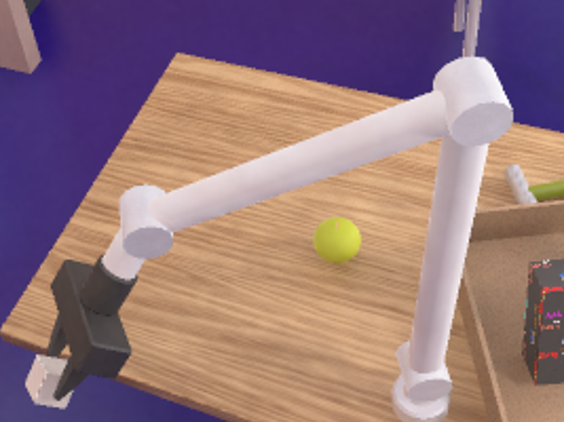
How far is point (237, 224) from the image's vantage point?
1.69 m

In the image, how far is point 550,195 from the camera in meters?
1.68

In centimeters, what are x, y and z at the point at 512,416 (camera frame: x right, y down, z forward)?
(31.1, 28.2, 145.4)

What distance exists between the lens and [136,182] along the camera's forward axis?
1764 mm

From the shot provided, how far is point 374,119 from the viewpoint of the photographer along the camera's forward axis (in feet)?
3.42

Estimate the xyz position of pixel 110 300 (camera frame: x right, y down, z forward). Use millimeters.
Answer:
(-202, 107, 1196)

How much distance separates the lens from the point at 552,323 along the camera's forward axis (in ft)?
4.60

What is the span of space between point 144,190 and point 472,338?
578 mm

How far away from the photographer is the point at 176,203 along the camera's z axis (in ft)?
3.73

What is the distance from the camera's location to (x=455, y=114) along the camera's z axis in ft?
3.24

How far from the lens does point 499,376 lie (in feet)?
4.90

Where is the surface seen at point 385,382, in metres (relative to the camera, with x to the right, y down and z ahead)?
(0.146, 0.247, 1.497)

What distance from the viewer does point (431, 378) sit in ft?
4.46
